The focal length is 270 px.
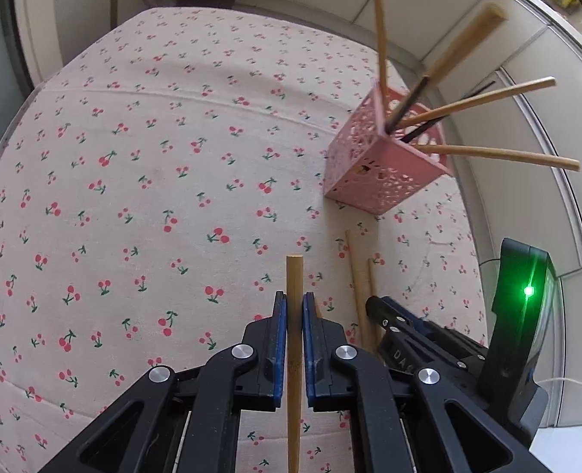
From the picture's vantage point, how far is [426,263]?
0.28 m

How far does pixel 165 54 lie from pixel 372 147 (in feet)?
0.89

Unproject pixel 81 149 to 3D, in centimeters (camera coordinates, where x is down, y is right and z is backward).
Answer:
(-8.0, -19.4, -17.8)

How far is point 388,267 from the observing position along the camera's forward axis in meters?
0.25

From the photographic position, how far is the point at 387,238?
264 millimetres

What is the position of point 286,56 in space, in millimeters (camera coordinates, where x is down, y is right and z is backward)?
(-246, -7, -304)

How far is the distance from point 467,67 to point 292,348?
46.64 inches

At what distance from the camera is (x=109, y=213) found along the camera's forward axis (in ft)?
0.57

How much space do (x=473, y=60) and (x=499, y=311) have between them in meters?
1.13

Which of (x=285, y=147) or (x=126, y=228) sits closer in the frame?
(x=126, y=228)

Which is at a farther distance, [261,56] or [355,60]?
[355,60]

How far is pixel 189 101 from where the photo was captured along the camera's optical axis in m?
0.23

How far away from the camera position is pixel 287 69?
0.29 metres

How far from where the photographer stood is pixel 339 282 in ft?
0.75

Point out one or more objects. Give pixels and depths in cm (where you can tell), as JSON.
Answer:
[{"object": "wooden chopstick", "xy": [295, 273], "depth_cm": 12.7}, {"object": "green light", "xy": [528, 290]}, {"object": "pink perforated holder", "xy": [382, 174], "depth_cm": 20.3}, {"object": "cherry-print tablecloth", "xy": [146, 170], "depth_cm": 19.7}]

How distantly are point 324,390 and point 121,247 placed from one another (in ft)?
0.58

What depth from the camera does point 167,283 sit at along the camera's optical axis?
0.18m

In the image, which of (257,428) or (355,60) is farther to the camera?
(355,60)
